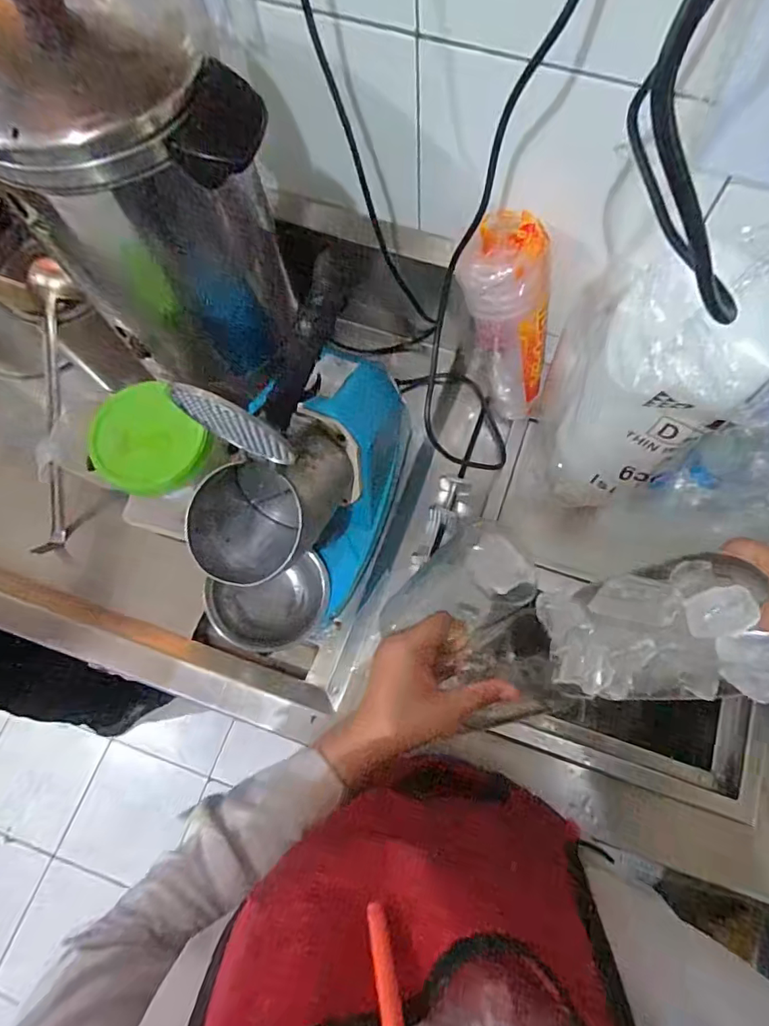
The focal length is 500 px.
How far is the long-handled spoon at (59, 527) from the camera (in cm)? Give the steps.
Opposite edges: (50, 259), (54, 552)
True size across the view ~ 35.7 cm
Size in the image = sqrt((54 - 50)**2 + (552 - 259)**2) = 293 px
Distance from the camera = focal length * true size / size in the image = 500 * 35.7 / 293 = 60.9 cm
